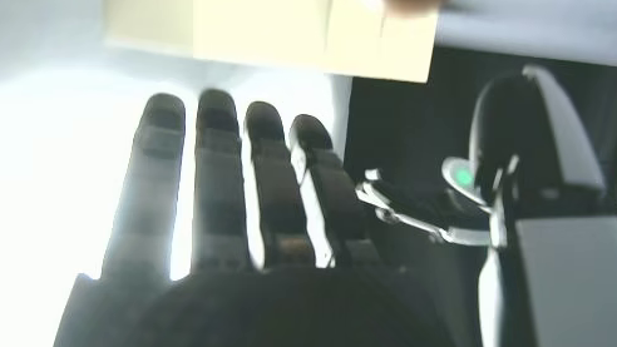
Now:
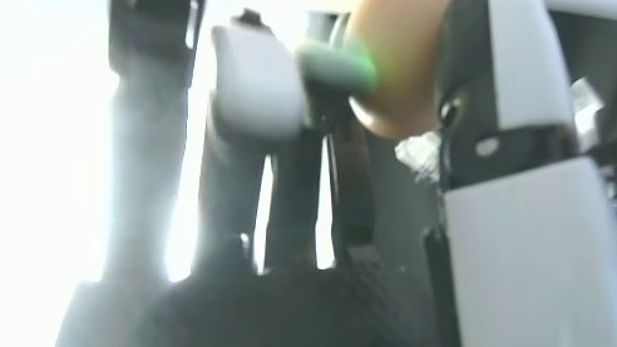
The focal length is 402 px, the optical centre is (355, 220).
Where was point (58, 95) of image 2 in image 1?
[120, 144]
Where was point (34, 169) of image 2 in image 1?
[97, 204]
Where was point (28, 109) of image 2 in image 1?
[96, 155]
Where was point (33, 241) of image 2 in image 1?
[91, 264]
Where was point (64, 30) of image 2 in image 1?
[128, 91]
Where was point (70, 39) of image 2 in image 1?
[133, 98]
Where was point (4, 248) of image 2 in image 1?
[67, 270]
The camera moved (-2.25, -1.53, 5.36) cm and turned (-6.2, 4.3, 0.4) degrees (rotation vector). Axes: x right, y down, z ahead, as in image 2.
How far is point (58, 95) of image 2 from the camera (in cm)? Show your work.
Same point in image 1: (120, 144)
Lens distortion: too large to triangulate
Depth ≈ 37.4 cm
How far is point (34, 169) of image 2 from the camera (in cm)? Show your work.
Same point in image 1: (97, 204)
Lens distortion: too large to triangulate
Depth ≈ 37.6 cm
